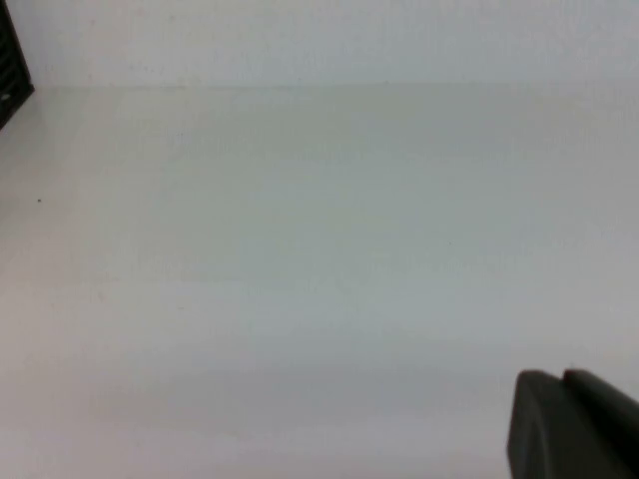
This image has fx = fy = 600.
| Euclidean pixel (134, 90)–pixel (62, 374) (mm) | 329 |
| depth to pixel (134, 90) (mm) | 563 |
| closest between pixel (91, 449) and pixel (536, 160) | pixel (91, 449) |
| farther from lens, pixel (79, 136) or pixel (414, 287) | pixel (79, 136) |
